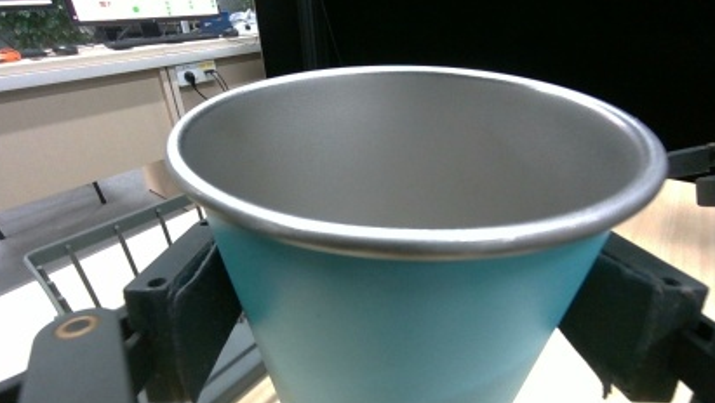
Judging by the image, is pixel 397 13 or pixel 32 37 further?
pixel 32 37

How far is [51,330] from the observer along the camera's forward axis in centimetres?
6.1

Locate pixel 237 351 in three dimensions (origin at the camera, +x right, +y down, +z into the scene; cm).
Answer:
(-8.0, 10.0, 25.0)

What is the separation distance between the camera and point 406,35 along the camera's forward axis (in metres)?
1.22

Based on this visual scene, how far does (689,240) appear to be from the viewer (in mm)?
358

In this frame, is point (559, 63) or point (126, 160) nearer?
point (559, 63)

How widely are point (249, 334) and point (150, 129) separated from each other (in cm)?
149.2

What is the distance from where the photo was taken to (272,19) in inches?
54.52

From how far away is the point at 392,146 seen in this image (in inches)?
4.90

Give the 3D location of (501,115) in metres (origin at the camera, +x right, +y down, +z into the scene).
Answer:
(0.039, -0.023, 0.100)

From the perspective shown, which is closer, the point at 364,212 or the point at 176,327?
the point at 176,327

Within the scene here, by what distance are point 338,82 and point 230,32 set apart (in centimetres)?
193.1

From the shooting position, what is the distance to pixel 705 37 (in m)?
0.77

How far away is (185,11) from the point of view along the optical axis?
172.3 cm

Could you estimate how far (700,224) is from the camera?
37.9cm

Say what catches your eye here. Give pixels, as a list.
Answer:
- cup (409, 256)

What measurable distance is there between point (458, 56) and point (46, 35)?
3162mm

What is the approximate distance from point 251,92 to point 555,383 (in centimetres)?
26.3
